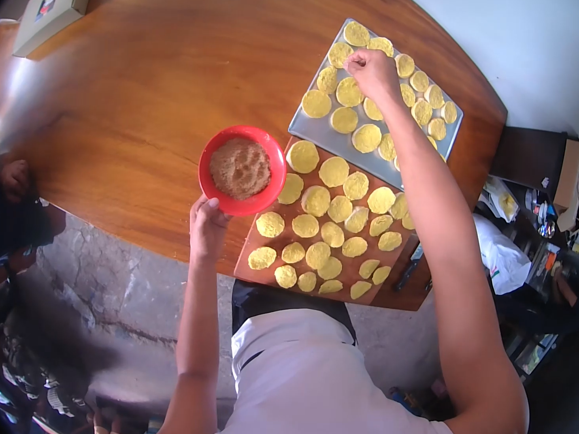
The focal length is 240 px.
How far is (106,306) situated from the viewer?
1311 mm

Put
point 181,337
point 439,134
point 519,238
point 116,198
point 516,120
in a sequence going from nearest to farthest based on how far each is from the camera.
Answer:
1. point 181,337
2. point 116,198
3. point 439,134
4. point 516,120
5. point 519,238

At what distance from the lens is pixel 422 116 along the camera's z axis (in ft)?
1.72

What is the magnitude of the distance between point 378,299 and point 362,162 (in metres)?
0.45

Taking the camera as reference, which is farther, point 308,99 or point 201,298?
point 308,99

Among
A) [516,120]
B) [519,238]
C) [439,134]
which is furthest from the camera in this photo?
[519,238]

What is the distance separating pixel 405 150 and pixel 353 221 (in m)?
0.28

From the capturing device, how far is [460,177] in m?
0.62

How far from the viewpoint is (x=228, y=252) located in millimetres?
551

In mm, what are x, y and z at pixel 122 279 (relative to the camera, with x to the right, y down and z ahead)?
(-1115, 405, 1290)

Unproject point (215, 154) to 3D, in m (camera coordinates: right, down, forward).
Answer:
(-0.124, -0.103, 0.382)

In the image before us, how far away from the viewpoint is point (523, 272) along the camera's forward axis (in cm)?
104.9

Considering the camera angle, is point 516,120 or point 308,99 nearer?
point 308,99

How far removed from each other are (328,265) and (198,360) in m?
0.37

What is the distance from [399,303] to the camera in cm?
76.7

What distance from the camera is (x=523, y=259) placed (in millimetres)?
1030

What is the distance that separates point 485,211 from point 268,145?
1967 mm

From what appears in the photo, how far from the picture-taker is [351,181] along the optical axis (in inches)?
20.83

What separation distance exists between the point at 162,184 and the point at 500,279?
6.291ft

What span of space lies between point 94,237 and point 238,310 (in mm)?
1283

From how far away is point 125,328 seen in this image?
4.586ft

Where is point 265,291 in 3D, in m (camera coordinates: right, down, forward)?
(-0.062, 0.183, 0.582)

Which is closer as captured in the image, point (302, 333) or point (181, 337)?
point (181, 337)
